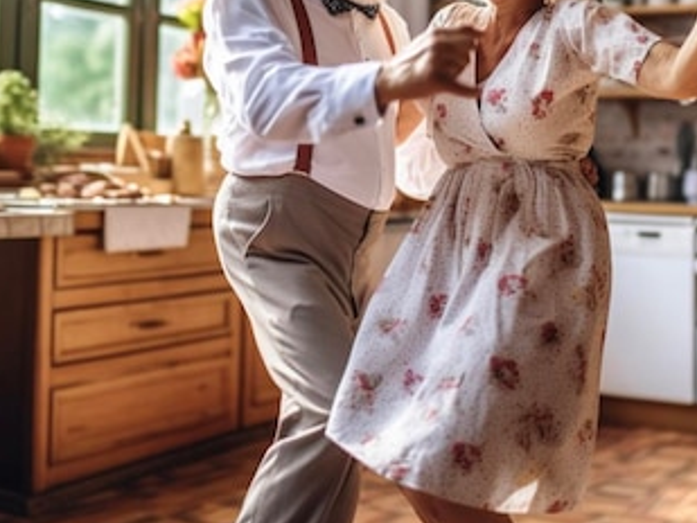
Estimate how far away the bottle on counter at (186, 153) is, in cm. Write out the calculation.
Edges: (185, 119), (191, 197)
Actual size ≈ 27.7 cm
Size in pixels = √((191 - 185)² + (197 - 119)²) = 78 px
Focal length ≈ 1150 px
Depth = focal length · actual size / size in pixels = 1150 · 27.7 / 78 = 408.4 cm
